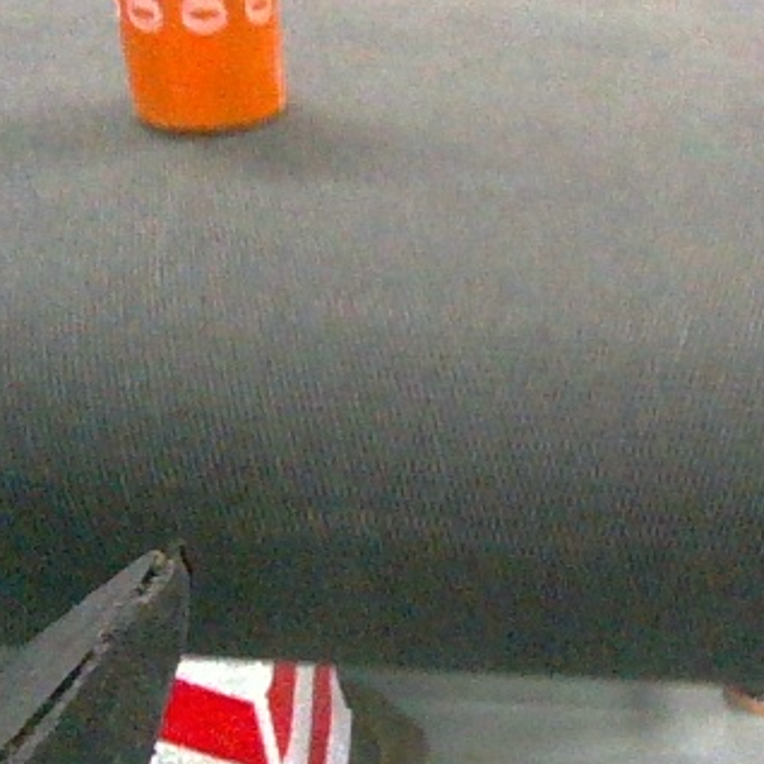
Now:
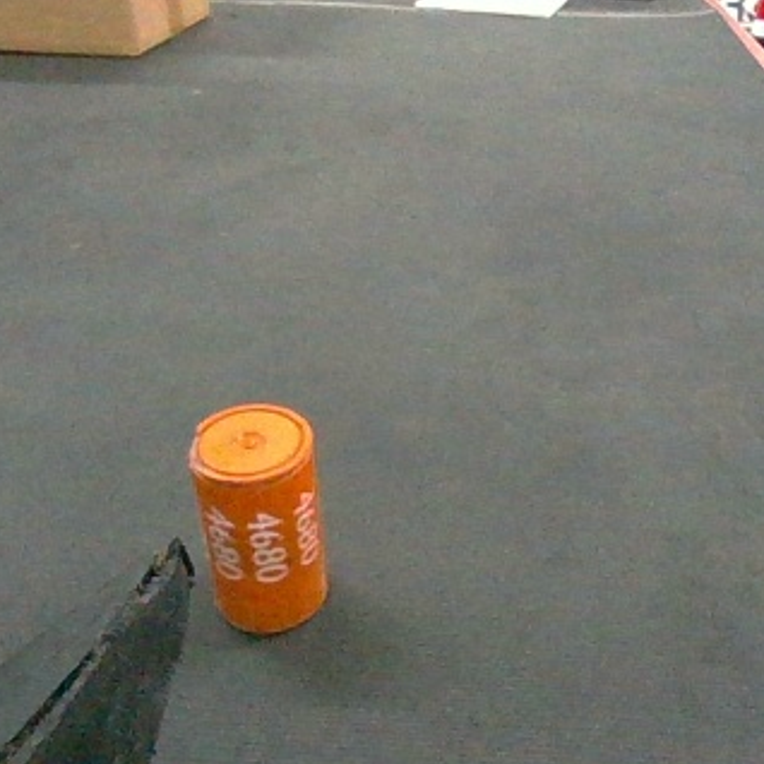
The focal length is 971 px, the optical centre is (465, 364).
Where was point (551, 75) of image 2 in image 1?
out of view
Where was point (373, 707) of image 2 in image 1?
[340, 177]
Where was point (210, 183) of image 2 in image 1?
out of view
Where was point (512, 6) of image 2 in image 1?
out of view
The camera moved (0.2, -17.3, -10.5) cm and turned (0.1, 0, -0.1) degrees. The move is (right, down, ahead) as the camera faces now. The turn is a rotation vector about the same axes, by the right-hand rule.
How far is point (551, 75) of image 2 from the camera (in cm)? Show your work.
In image 1: out of view, so can't triangulate
Depth ≈ 113.0 cm
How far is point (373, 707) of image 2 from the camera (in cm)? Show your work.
In image 1: (340, 177)
Lens distortion: small
Without the rotation = (340, 177) rotated by (-0.1, 0, 0.1) degrees = (340, 179)
Disparity in y = 179 - 707 = -528 px
Pixels from centre = 179 - 364 = -185 px
Depth = (focal length × move down - pixels from centre × move ahead) / disparity = (971 × (-17.3) - (-185) × (-10.5)) / (-528) = (-16798.3 - 1942.5) / (-528) = -18740.8 / (-528) = 35.5 cm
